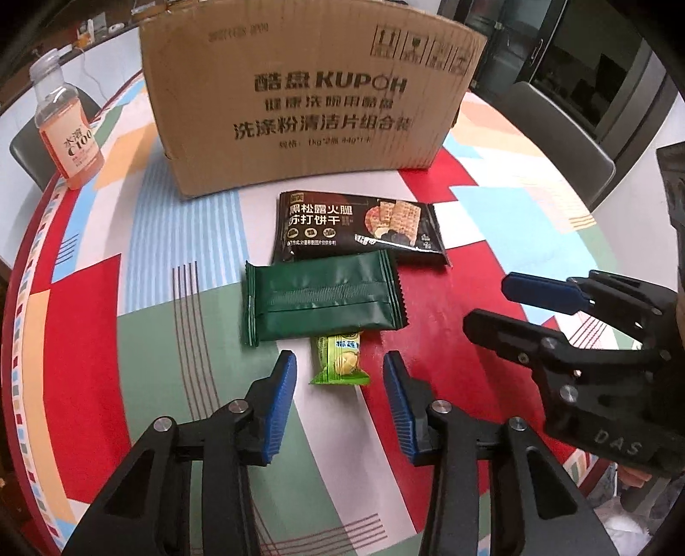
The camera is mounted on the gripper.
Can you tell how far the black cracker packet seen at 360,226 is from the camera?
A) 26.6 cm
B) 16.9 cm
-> B) 16.9 cm
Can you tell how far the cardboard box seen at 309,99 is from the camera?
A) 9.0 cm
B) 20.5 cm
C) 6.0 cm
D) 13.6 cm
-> D) 13.6 cm
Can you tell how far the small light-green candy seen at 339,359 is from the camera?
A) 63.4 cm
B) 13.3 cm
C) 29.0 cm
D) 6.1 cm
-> B) 13.3 cm
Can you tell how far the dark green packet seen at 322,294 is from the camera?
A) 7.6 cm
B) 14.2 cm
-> B) 14.2 cm
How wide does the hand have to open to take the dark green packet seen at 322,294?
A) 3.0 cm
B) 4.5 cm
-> B) 4.5 cm
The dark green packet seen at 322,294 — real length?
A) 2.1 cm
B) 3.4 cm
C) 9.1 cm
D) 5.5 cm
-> C) 9.1 cm
